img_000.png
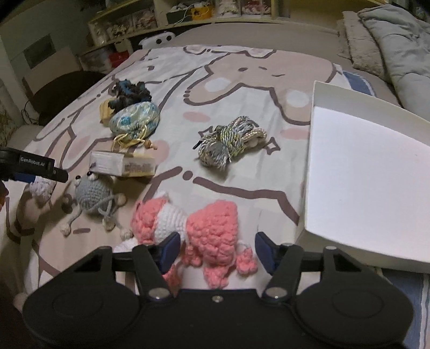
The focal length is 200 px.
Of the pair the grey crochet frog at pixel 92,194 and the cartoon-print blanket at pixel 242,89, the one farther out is the cartoon-print blanket.
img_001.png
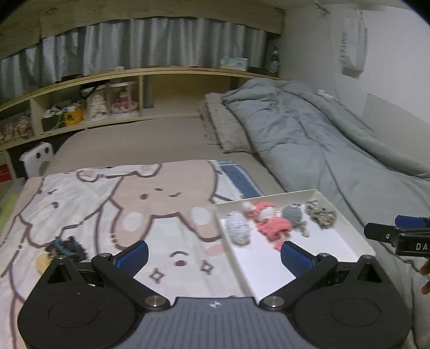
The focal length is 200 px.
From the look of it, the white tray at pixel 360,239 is 387 mm from the camera.
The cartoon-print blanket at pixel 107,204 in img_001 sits 482 mm from the camera.
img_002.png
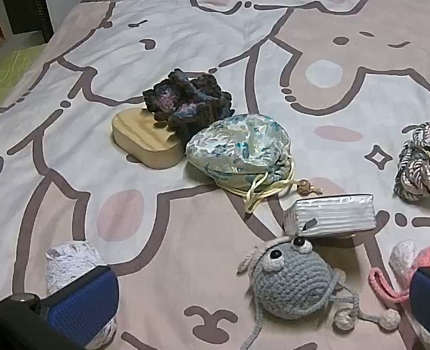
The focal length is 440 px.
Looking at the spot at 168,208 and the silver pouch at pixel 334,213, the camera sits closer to the silver pouch at pixel 334,213.
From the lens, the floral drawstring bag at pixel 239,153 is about 371 mm away.
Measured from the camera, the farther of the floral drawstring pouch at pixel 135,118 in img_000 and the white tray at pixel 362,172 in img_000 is the floral drawstring pouch.
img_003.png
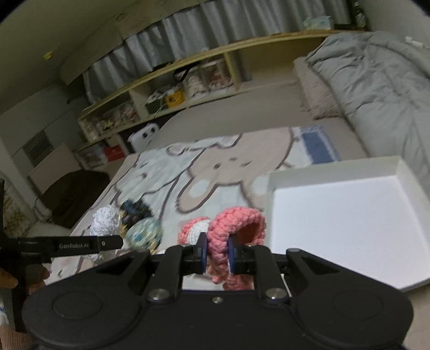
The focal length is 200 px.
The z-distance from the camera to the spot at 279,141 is 569 mm.
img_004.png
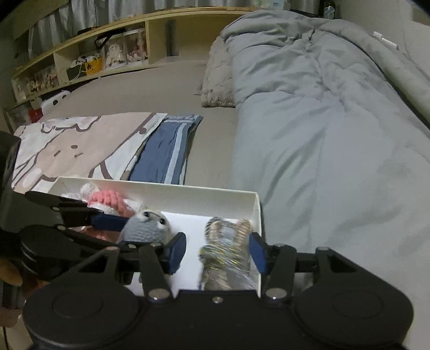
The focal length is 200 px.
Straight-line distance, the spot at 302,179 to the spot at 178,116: 400 mm.
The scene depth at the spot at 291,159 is 219 mm.
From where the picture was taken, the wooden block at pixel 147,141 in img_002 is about 426 mm away.
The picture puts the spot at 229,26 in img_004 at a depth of 465 mm.
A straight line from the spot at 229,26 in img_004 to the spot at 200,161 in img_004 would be 453 mm long.
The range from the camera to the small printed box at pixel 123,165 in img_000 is 190 mm.
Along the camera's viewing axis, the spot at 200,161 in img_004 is 375 mm out.
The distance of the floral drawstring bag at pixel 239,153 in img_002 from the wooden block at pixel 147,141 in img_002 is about 103 mm.
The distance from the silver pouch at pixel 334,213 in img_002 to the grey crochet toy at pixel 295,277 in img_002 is 49 mm.
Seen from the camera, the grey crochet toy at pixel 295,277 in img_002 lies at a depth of 266 mm.
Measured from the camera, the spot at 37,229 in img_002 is 360 mm away.
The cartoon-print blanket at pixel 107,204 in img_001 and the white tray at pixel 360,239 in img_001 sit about 652 mm from each other.
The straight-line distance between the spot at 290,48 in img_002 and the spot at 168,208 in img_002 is 314 mm.
